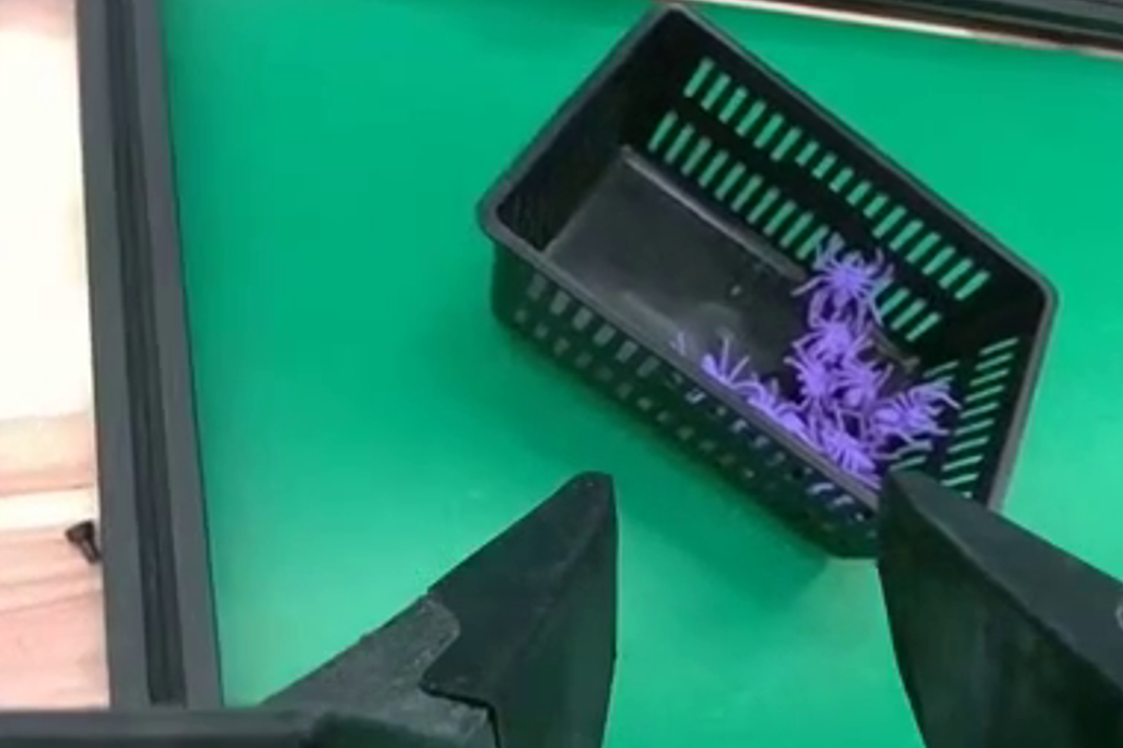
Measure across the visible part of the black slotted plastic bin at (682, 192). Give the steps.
Actual span ≈ 10.7 cm
Opposite edges: (673, 441), (884, 157)
Span in pixels = √((884 − 673)² + (441 − 157)²) = 354 px
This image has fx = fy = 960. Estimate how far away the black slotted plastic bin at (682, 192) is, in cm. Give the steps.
Distance = focal length × actual span ÷ span in pixels = 960 × 10.7 ÷ 354 = 29.0 cm
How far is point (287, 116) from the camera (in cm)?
26.6
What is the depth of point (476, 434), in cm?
25.0
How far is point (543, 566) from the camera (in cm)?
8.0
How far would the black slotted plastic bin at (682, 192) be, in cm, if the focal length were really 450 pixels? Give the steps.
Distance = focal length × actual span ÷ span in pixels = 450 × 10.7 ÷ 354 = 13.6 cm
